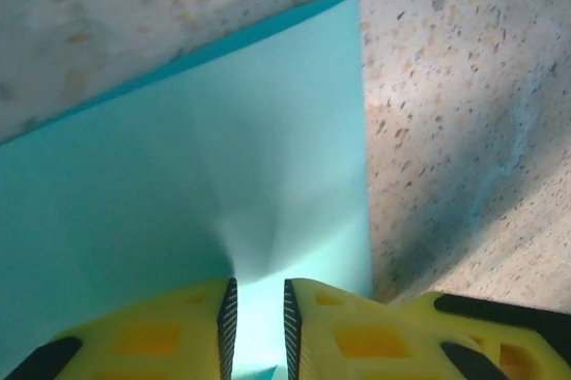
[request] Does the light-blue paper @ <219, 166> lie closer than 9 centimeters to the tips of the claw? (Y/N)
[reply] Y
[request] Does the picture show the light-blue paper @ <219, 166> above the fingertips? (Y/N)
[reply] Y
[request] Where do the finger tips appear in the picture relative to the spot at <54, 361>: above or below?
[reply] above
